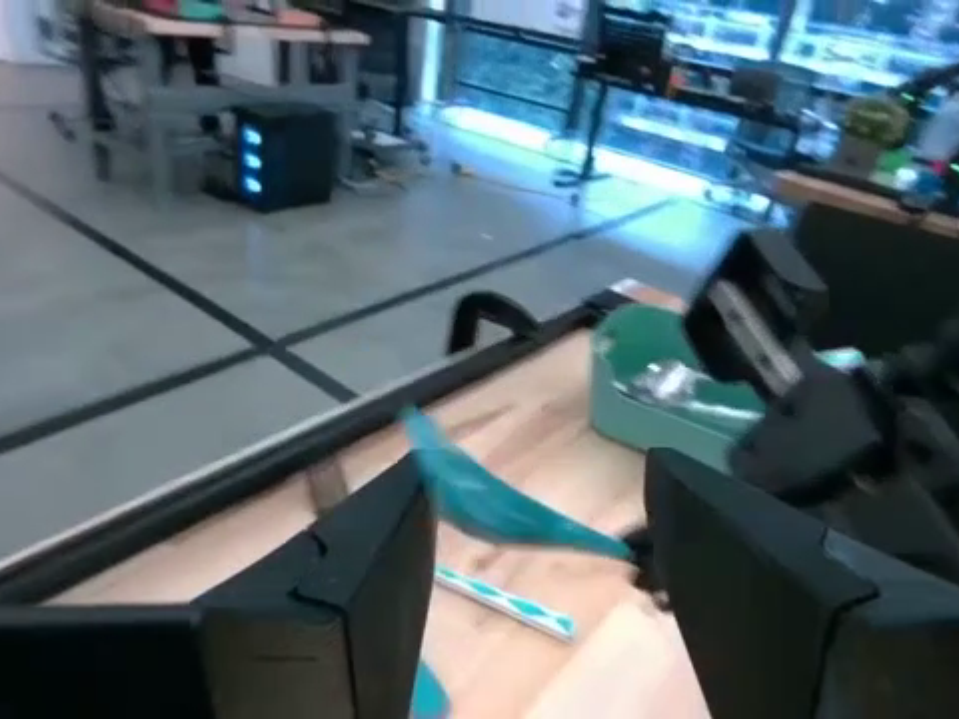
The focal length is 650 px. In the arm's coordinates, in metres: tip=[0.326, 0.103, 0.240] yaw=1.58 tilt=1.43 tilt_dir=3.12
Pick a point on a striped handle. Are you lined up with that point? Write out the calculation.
Striped handle: pixel (546, 620)
Going straight down, the gripper lands: below the image
Gap right in the image: about 0.069 m
Gap up in the image: about 0.177 m
Image right, in the arm's axes = (cos(yaw), sin(yaw)) = (cos(1.58), sin(1.58)) = (-0.009, 1.000)
Image up, in the arm's axes = (-sin(yaw), cos(yaw)) = (-1.000, -0.009)
Move = gap right * image right + gap up * image up = 0.069 * (-0.009, 1.000) + 0.177 * (-1.000, -0.009) = (-0.178, 0.067) m
Goal = tip + move = (0.326, 0.103) + (-0.178, 0.067) = (0.148, 0.170) m
Length of the move = sqrt((-0.178)^2 + 0.067^2) = 0.190 m
Lined up (within 0.02 m)? 0.190 >= 0.02, so no
